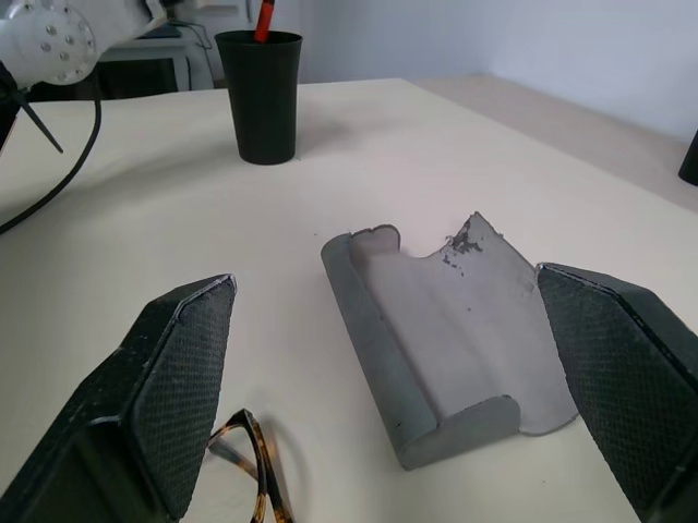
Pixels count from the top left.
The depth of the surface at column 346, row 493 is 17.5 cm.
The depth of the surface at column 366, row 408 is 20.9 cm.
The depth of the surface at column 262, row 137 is 41.6 cm.
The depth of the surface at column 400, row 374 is 18.9 cm.
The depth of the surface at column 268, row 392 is 21.4 cm.
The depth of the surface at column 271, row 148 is 42.5 cm.
